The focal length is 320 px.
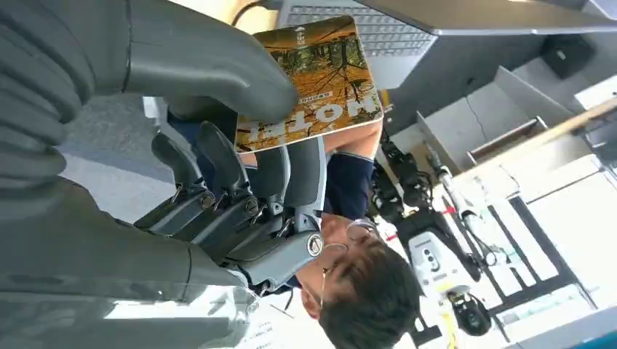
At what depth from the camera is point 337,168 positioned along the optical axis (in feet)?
2.198

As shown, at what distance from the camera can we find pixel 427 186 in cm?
170.8

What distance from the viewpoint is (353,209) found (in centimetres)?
66.9

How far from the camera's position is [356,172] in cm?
66.7

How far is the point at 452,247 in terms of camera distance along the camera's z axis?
61.50 inches

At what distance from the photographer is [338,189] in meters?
0.669

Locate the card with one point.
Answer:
(314,86)
